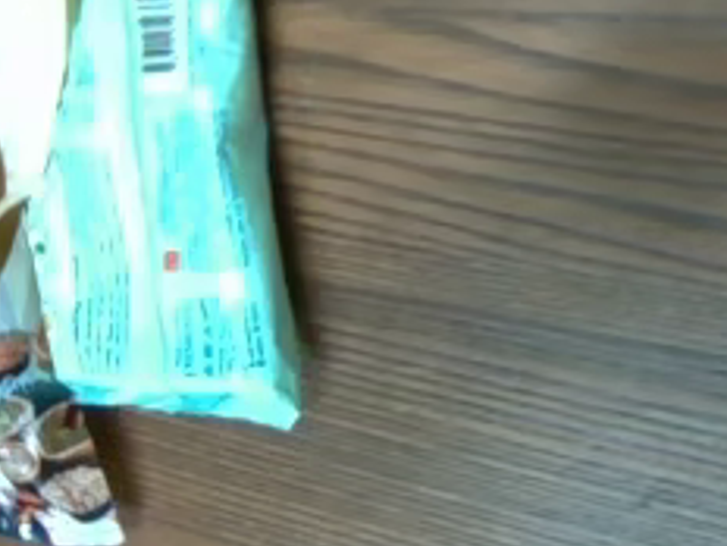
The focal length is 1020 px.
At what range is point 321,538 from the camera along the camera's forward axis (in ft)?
1.013

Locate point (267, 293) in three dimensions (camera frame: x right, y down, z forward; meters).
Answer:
(-0.023, 0.005, 0.266)

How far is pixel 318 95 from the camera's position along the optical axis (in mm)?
264

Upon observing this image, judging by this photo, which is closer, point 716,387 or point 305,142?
point 716,387

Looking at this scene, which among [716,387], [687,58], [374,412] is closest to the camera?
[687,58]

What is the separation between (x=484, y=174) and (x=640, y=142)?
0.040m

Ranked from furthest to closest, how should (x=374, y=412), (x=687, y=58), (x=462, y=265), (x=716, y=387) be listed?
1. (x=374, y=412)
2. (x=462, y=265)
3. (x=716, y=387)
4. (x=687, y=58)

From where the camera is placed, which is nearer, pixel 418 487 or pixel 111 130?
pixel 111 130

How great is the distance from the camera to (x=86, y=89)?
0.867 feet

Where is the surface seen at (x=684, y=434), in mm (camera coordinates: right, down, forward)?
(80, 40, 247)

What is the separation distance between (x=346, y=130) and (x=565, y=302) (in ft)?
0.234

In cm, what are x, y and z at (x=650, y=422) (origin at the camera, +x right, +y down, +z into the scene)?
(7.2, 3.7, 25.0)

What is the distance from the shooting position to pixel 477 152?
0.249m

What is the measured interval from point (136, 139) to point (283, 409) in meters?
0.079

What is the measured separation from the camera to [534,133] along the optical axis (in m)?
0.240

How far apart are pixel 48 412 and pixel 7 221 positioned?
58 millimetres

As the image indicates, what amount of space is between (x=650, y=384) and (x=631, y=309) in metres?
0.020

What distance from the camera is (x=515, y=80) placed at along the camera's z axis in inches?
9.37

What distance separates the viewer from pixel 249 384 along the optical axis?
0.268 meters

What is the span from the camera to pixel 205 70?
247 mm

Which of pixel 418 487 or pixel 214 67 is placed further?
pixel 418 487

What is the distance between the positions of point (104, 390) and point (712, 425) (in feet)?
0.528

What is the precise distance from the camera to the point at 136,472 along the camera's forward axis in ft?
1.095
